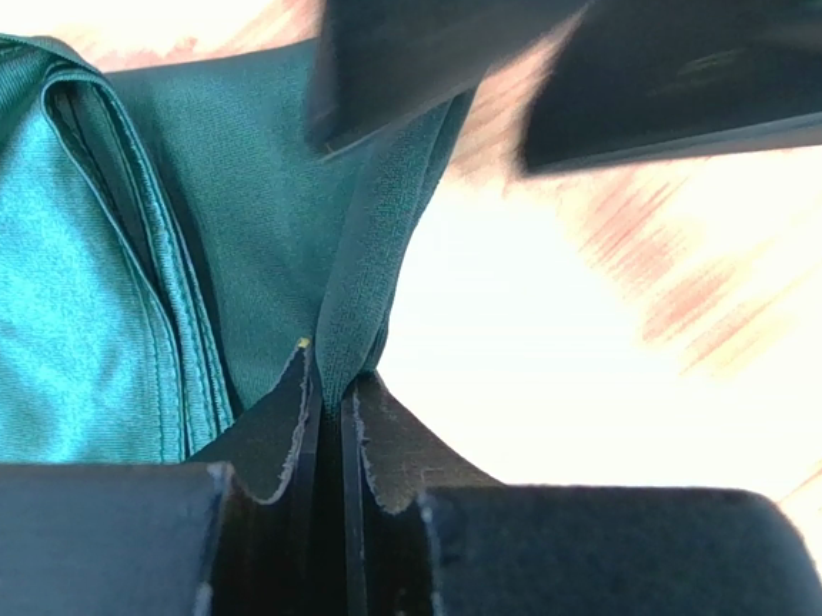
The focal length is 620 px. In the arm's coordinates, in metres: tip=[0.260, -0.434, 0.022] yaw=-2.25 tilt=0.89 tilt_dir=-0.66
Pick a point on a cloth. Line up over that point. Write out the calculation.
Cloth: pixel (109, 234)
Where the gripper would land: (333, 350)
Gap right in the picture ≈ -0.059 m
Gap up in the picture ≈ 0.030 m
Picture right, in the arm's axes = (cos(yaw), sin(yaw)) = (cos(-2.25), sin(-2.25)) = (-0.628, -0.778)
Picture up, in the arm's axes = (-sin(yaw), cos(yaw)) = (0.778, -0.628)
Move = gap right × picture right + gap up × picture up = -0.059 × (-0.628, -0.778) + 0.030 × (0.778, -0.628) = (0.060, 0.027) m
Goal = tip + move = (0.260, -0.434) + (0.060, 0.027) = (0.320, -0.407) m
Distance to move = √(0.060² + 0.027²) = 0.066 m
Lined up before the move (within 0.02 m)? 0.066 ≥ 0.02, so no
